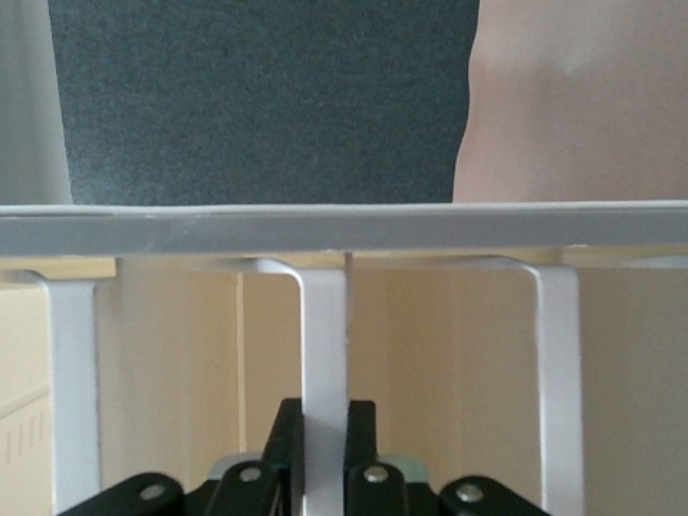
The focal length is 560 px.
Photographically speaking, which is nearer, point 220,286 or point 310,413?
point 310,413

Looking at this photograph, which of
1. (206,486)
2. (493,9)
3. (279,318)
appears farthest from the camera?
(493,9)

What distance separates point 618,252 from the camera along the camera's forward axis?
0.162 m

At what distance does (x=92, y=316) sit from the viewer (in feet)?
0.483

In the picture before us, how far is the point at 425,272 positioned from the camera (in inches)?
7.05

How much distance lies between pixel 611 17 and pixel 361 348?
0.246 meters

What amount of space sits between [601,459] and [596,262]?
8.3cm

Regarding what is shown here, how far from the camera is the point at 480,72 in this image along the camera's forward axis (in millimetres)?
516

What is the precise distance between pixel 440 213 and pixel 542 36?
0.964ft

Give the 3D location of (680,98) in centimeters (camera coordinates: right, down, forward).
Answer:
(14.9, -7.0, 23.8)

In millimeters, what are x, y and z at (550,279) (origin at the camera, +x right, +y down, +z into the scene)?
(59, 6, 158)

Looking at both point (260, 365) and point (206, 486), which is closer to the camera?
point (206, 486)

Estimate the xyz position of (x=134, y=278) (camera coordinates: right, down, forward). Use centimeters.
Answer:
(-6.2, 0.6, 16.6)

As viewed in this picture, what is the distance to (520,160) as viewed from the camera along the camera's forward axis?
42.0cm

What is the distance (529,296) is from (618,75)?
187 millimetres

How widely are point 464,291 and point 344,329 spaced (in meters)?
0.055

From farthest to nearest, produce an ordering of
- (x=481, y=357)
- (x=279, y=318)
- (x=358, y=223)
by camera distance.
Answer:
(x=279, y=318) → (x=481, y=357) → (x=358, y=223)

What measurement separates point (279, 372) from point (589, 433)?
0.406 ft

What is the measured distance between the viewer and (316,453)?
0.488 feet

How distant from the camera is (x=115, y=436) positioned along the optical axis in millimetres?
157

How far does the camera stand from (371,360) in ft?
0.582

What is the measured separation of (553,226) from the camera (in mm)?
150

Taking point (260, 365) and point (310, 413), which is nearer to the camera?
point (310, 413)
